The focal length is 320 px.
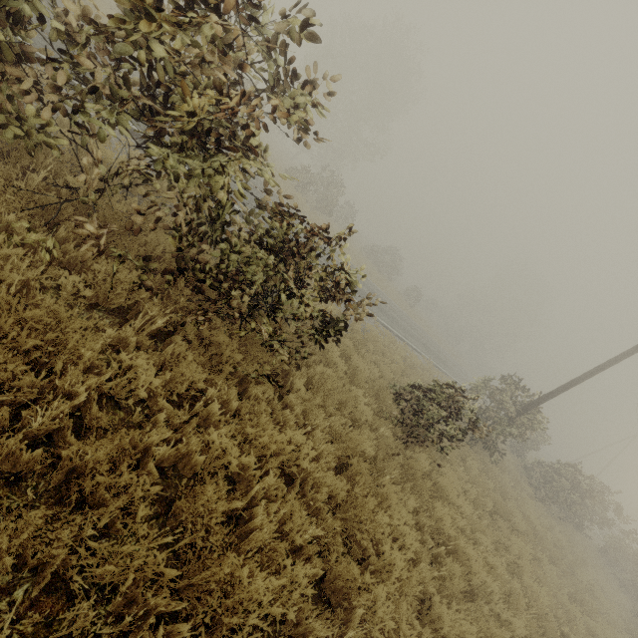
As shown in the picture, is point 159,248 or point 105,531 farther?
point 159,248

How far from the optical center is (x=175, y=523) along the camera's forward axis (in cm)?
277

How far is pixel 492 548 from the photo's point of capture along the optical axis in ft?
23.5

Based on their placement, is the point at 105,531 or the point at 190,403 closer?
the point at 105,531

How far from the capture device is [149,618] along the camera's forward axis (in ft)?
7.04

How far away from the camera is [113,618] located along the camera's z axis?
2164mm

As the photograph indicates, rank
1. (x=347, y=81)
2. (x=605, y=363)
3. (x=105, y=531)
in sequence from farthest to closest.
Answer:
(x=347, y=81), (x=605, y=363), (x=105, y=531)

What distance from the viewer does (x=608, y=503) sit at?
66.7ft

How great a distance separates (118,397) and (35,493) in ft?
3.30

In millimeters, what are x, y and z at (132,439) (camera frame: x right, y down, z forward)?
(-1607, 1033, 2742)

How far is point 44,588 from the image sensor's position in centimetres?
202

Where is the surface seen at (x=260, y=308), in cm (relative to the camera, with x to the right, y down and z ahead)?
(-87, -16, 474)

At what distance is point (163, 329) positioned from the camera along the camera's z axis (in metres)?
4.00

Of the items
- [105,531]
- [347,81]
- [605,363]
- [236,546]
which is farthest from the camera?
[347,81]

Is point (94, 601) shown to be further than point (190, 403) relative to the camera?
No

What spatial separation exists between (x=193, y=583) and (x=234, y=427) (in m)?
1.45

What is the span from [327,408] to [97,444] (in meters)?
4.07

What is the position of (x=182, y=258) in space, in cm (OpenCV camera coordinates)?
(-179, -79, 420)

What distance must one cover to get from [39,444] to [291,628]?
2.72 meters

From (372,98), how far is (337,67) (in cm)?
522

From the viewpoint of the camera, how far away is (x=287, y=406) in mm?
5203
